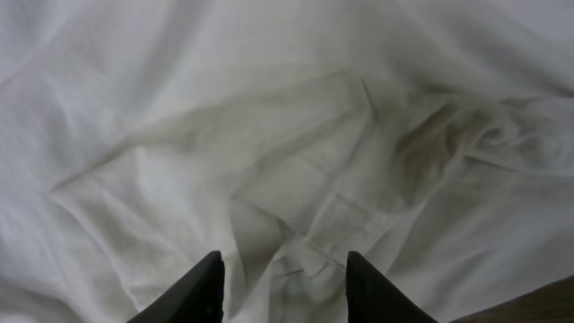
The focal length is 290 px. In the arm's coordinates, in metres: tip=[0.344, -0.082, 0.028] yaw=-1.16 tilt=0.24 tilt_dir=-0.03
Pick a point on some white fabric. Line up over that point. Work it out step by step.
White fabric: pixel (282, 133)
Where the gripper would land: (276, 213)
Error right in the image ≈ 0.003 m
Error up in the image ≈ 0.038 m
Image right, in the arm's axes = (cos(yaw), sin(yaw)) = (cos(-1.16), sin(-1.16)) = (0.399, -0.917)
Image up, in the arm's axes = (-sin(yaw), cos(yaw)) = (0.917, 0.399)
Move = error right × image right + error up × image up = 0.003 × (0.399, -0.917) + 0.038 × (0.917, 0.399) = (0.036, 0.012) m
Target = tip + move = (0.344, -0.082) + (0.036, 0.012) = (0.380, -0.070) m
Distance to move = √(0.036² + 0.012²) = 0.038 m
Lined up before the move (within 0.02 m)? 0.038 ≥ 0.02, so no
